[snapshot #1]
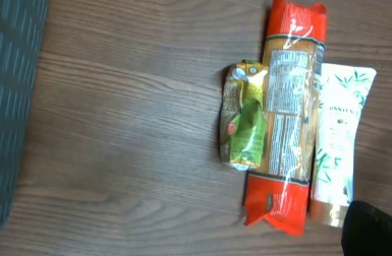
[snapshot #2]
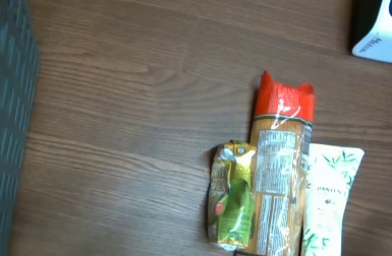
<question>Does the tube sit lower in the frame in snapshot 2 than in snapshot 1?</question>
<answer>yes</answer>
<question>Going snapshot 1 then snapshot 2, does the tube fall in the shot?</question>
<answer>yes</answer>
